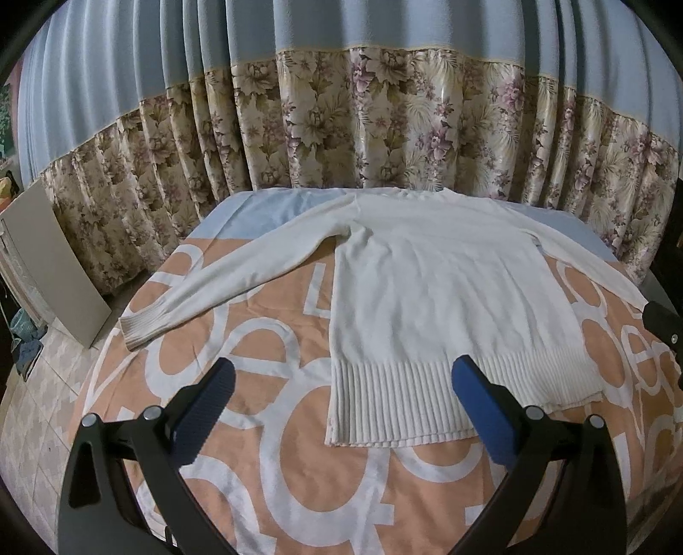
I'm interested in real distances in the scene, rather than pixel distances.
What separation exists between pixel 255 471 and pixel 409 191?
612mm

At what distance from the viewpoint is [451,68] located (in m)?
0.471

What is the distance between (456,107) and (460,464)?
777 millimetres

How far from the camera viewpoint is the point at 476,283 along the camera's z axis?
350mm

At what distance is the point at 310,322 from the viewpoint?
322 millimetres

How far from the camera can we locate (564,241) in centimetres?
41.7

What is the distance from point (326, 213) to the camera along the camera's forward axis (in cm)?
52.2

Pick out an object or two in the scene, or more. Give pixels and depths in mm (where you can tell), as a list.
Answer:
- ribbed cuff (143, 325): 310 mm
- pale board (56, 265)
- curtain (342, 128): 756 mm
- bed (273, 427): 219 mm

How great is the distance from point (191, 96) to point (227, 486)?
968 mm

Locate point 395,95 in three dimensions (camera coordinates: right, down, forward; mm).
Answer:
(161, -560, 641)

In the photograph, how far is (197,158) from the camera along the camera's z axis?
0.767m

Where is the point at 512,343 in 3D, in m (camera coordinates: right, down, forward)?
(0.209, 0.077, 0.266)

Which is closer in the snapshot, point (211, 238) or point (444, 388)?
point (444, 388)

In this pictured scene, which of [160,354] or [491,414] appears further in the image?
[160,354]

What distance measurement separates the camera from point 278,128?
76.4 centimetres

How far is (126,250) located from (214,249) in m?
1.253

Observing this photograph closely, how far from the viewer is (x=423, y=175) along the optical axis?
0.753 m

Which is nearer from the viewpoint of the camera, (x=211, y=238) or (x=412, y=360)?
(x=412, y=360)
